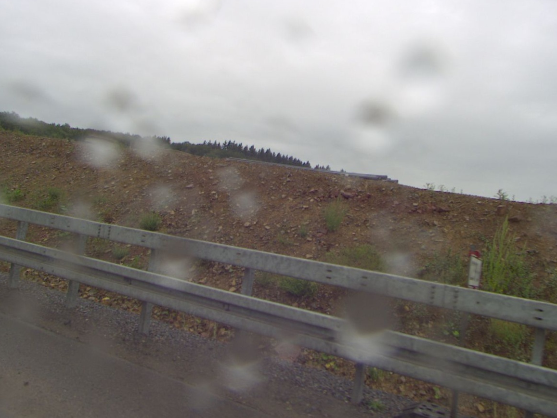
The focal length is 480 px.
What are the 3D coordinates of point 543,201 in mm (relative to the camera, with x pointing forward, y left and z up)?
(11703, -6448, 178)

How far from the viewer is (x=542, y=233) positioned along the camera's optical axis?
1057 cm

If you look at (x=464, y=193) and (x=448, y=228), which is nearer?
(x=448, y=228)

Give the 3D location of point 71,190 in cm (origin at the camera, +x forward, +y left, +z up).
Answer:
(1660, 727, 62)

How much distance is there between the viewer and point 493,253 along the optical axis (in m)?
9.62

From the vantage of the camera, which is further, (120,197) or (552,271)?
(120,197)

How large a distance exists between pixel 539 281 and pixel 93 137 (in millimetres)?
19489

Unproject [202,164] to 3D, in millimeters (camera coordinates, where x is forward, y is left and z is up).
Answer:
(16645, 2664, 1508)

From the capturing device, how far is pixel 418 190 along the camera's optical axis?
42.6ft

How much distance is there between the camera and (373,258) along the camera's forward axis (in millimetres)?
10639

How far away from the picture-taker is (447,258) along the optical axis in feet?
33.9

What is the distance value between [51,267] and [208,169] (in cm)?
1054

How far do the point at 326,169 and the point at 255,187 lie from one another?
247 centimetres

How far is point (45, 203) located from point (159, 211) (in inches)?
187

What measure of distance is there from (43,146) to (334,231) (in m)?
15.8

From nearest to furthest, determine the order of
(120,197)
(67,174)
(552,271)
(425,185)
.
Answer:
(552,271)
(425,185)
(120,197)
(67,174)

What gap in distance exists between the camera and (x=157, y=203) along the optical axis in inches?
575

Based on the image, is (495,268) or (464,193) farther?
(464,193)

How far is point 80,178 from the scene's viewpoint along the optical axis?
17.3 metres

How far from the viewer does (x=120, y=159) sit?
18.4m

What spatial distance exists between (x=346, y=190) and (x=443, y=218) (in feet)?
9.27

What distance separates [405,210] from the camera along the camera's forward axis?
12217 mm

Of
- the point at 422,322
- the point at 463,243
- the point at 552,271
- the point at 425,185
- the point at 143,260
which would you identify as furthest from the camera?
the point at 425,185
